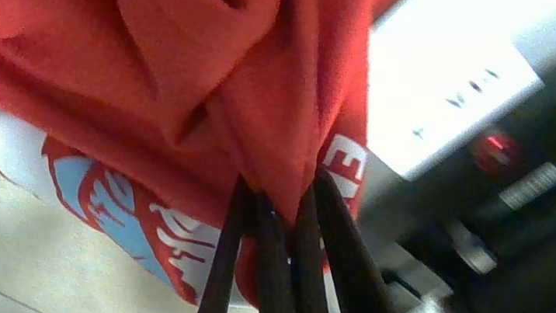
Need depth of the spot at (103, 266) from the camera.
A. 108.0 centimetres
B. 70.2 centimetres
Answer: B. 70.2 centimetres
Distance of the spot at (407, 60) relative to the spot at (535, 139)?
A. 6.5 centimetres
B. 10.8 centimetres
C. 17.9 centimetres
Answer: B. 10.8 centimetres
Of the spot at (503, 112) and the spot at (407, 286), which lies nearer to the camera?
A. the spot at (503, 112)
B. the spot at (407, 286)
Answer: A. the spot at (503, 112)
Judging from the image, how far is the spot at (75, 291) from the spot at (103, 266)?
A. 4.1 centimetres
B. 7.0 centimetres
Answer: B. 7.0 centimetres
